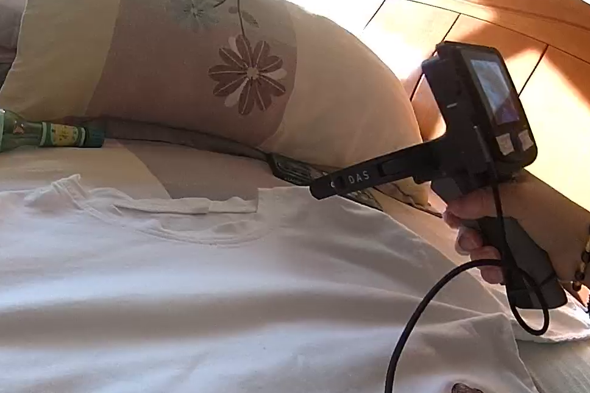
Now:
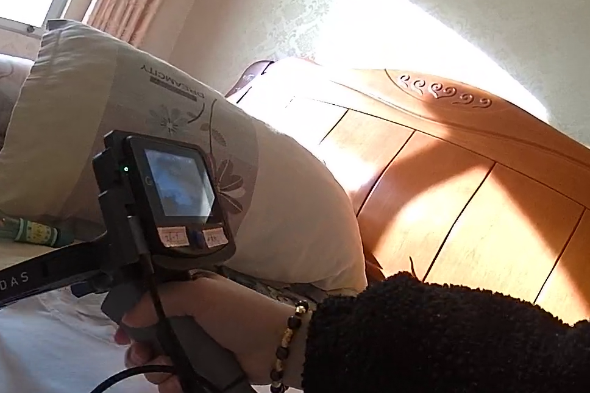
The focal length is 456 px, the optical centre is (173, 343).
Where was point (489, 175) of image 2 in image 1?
[543, 57]
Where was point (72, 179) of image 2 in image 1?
[95, 76]
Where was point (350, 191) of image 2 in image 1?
[400, 76]
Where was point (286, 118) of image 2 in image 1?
[323, 10]
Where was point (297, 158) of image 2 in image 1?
[339, 38]
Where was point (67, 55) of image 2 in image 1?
out of view
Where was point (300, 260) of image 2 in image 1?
[355, 143]
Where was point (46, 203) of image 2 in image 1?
[70, 104]
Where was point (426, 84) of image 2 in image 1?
out of view
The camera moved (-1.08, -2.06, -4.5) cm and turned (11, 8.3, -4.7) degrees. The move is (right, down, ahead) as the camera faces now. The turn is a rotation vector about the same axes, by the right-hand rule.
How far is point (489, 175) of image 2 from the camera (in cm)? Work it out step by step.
Match in image 1: (543, 57)
Lens distortion: too large to triangulate
Depth ≈ 84.7 cm
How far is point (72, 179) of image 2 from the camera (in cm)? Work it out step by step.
Match in image 1: (95, 76)
Lens distortion: too large to triangulate
Depth ≈ 52.3 cm
